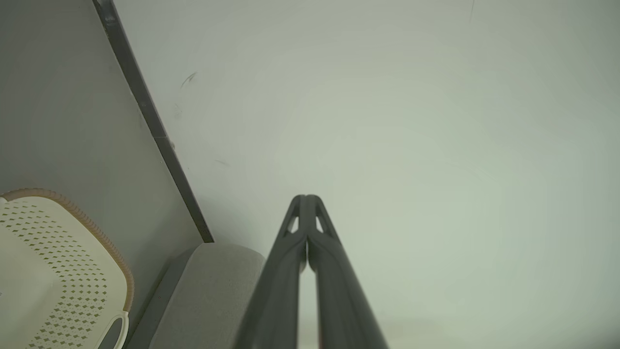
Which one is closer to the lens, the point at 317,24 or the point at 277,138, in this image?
The point at 317,24
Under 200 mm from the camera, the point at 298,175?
No
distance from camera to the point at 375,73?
~377 mm
